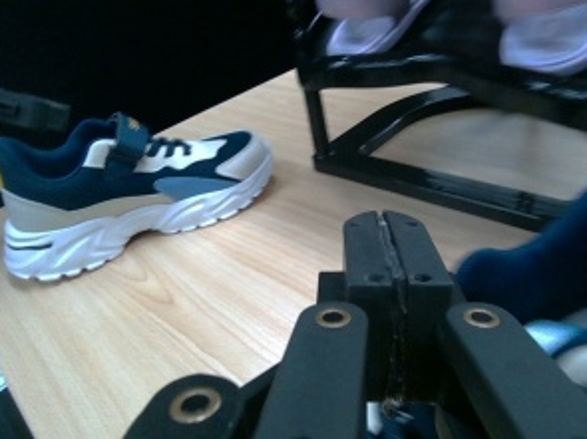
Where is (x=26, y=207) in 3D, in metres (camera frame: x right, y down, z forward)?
(-0.190, -0.008, 0.334)

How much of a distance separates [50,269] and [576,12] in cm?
39.3

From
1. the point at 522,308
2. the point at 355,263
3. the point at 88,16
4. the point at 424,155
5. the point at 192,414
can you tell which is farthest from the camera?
the point at 88,16

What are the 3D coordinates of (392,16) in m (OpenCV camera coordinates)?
(0.070, -0.141, 0.295)

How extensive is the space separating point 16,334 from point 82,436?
11.8 centimetres

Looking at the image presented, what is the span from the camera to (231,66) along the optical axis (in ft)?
4.499

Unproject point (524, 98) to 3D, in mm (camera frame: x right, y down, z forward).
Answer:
(129, -68, 227)

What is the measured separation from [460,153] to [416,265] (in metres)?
0.335

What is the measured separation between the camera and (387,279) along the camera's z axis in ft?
0.249

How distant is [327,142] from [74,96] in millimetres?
933

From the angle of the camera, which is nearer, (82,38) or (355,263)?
(355,263)

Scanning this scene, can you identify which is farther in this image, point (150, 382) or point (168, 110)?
point (168, 110)

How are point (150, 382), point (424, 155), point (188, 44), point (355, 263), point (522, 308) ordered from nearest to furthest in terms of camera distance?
point (355, 263) < point (522, 308) < point (150, 382) < point (424, 155) < point (188, 44)

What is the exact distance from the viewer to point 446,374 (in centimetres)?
6.9

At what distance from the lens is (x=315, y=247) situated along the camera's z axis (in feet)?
1.053

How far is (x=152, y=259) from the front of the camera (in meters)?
0.356

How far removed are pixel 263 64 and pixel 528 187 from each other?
1.254 metres

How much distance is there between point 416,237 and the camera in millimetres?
90

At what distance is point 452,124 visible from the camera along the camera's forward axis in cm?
42.8

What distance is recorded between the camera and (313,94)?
1.212 ft

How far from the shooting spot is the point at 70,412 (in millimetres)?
254

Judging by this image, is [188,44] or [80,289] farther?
[188,44]

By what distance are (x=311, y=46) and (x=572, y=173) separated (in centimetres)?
23.3
